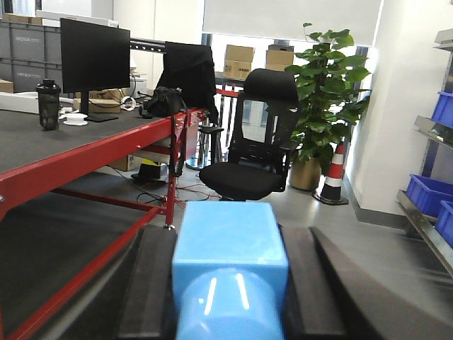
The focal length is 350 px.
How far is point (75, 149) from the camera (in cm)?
124.0
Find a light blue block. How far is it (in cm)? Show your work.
Pixel: (231, 244)
Edge pixels: (172, 270), (288, 270)
Size in pixels = 288 - 172 = 116 px
Physical size: about 2.8 cm
Distance from the camera = focal length * physical size / size in pixels = 350 * 2.8 / 116 = 8.4 cm
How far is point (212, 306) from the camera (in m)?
0.076
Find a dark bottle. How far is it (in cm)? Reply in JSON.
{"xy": [49, 104], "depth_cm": 140.7}
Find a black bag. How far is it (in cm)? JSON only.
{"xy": [165, 103], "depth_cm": 208.1}
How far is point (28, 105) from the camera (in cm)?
168.9
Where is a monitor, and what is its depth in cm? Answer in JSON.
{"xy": [94, 56], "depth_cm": 185.3}
